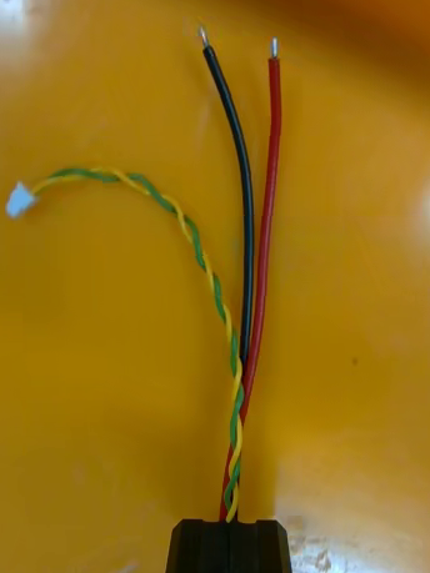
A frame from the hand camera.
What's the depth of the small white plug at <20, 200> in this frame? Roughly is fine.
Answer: about 0.10 m
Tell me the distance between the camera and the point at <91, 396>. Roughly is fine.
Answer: about 0.11 m
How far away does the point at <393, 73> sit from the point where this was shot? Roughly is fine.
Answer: about 0.09 m
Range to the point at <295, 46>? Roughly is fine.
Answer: about 0.09 m
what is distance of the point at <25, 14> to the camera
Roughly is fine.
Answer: about 0.09 m
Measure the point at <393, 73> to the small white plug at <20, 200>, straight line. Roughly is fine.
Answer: about 0.07 m
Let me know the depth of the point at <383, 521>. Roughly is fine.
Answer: about 0.11 m
